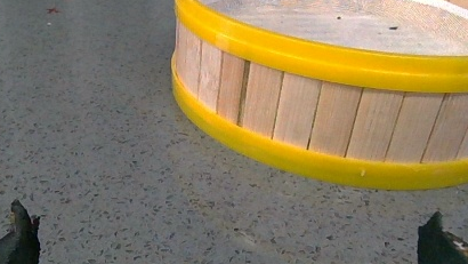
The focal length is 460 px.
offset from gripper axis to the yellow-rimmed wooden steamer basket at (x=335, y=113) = Right by 6 centimeters / down by 2 centimeters
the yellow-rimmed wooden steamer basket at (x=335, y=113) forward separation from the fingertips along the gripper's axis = 11 centimeters
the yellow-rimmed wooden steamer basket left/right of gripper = Right
